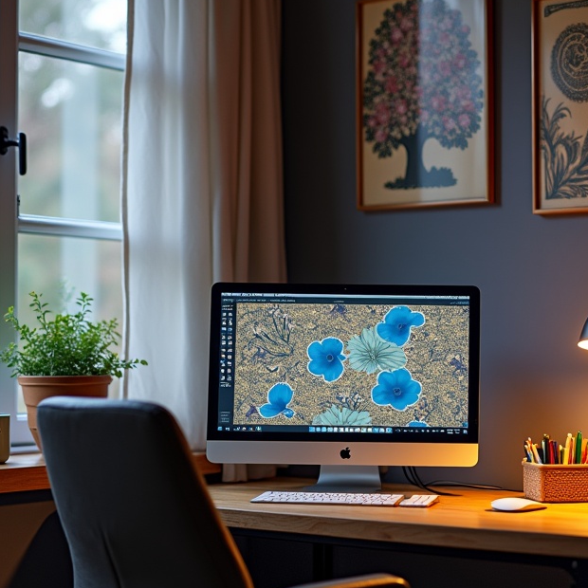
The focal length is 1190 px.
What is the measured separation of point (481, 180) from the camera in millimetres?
3062

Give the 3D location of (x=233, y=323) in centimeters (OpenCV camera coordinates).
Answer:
(-14, 7, 284)

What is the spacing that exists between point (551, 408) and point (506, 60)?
35.1 inches

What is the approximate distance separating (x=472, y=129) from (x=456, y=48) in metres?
0.22

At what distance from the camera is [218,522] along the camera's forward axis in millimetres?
1785

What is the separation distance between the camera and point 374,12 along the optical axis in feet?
10.8

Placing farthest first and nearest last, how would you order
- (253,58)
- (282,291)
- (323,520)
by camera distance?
1. (253,58)
2. (282,291)
3. (323,520)

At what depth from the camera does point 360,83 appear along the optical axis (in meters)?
3.30

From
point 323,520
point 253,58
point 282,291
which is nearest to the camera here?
point 323,520

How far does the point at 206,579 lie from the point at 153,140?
162 cm

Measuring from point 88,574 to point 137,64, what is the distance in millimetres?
1605

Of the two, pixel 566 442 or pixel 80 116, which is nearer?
pixel 566 442

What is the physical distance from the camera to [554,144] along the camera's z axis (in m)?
2.95

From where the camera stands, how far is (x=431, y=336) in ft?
9.14

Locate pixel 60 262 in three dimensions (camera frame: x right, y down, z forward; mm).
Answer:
(-614, -83, 3168)

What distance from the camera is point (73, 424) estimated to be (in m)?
1.88

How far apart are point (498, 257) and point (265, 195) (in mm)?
703

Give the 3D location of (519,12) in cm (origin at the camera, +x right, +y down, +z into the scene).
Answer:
(57, -71, 304)

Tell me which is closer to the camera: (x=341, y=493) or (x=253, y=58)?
(x=341, y=493)

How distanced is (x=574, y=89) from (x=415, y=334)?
73 centimetres

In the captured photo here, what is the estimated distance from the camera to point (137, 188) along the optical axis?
3149 mm

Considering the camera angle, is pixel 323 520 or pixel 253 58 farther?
pixel 253 58

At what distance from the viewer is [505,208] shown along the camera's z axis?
3.05m
